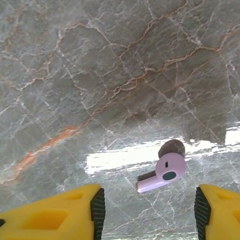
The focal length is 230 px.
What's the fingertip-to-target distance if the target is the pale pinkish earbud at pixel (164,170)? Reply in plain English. About 2.6 cm.
